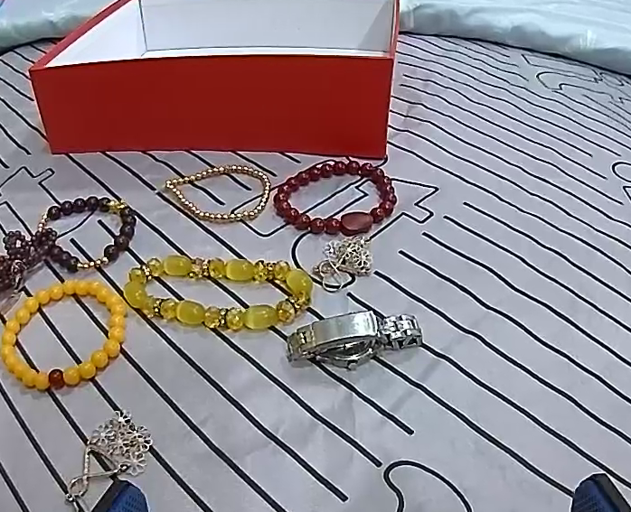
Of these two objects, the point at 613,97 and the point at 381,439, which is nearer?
the point at 381,439

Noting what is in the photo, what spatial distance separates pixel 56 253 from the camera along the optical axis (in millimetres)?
277

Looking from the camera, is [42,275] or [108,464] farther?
[42,275]

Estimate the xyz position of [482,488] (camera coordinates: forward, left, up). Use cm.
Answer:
(18.3, -6.0, -8.3)

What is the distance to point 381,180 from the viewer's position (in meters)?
0.314

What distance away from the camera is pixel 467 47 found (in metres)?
0.477

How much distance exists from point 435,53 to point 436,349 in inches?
12.59

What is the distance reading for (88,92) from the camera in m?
0.321

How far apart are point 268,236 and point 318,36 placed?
25.6 centimetres

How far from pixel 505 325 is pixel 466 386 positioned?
39 millimetres

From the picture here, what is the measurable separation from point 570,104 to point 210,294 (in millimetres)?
321

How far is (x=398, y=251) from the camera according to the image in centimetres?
27.5

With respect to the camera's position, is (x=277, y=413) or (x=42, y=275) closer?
(x=277, y=413)

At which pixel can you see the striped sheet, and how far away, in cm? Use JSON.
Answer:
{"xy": [540, 361], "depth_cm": 22.3}

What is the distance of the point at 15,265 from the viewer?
0.269 m

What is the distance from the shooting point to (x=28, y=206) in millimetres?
314

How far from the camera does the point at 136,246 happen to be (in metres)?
0.283

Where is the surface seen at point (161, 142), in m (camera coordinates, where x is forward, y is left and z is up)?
(0.344, 0.098, 0.074)
